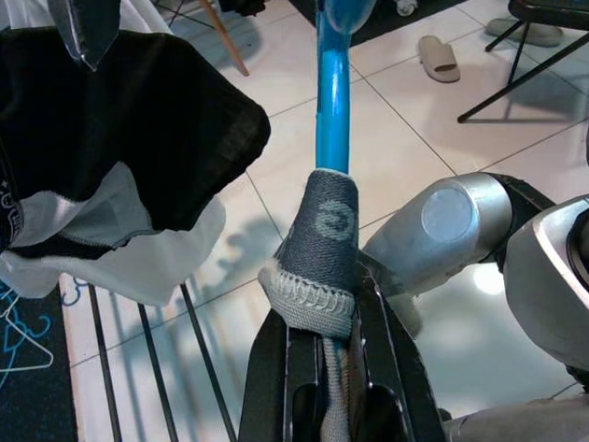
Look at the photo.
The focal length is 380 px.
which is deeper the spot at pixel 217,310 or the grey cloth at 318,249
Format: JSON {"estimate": "spot at pixel 217,310"}
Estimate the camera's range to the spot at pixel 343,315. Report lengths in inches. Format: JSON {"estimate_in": 3.1}
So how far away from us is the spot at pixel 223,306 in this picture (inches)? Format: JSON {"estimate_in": 39.1}
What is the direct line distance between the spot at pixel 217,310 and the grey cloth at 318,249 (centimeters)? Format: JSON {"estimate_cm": 95.9}
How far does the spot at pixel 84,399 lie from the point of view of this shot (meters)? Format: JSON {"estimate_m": 0.934}
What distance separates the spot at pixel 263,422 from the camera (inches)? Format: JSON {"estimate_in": 2.4}
